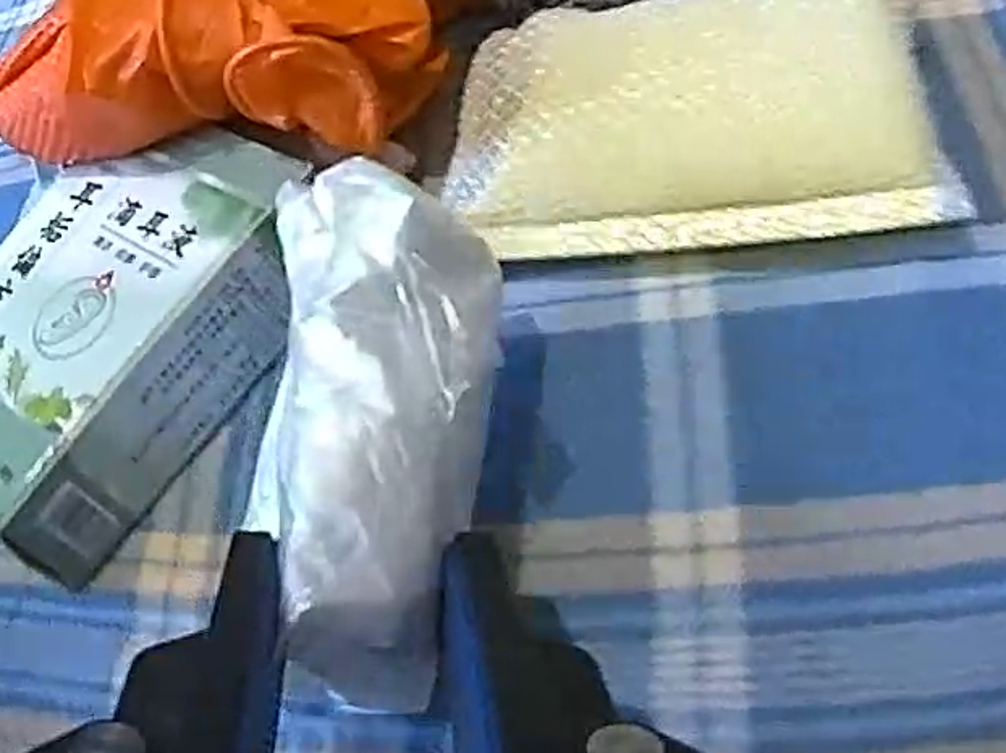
In this image, would the green carton at <123, 317> be right or left of the plastic bag at <366, 477>? Answer: left
For the green carton at <123, 317> to end up at the orange glove, does it shift right or left? Answer: right
Does the plastic bag at <366, 477> exceed the width that fits between gripper fingers opened to 6.5 centimeters? True or false? Answer: False
In this photo, which way must the green carton at <123, 317> travel vertically to reach the orange glove: up or down? Answer: up
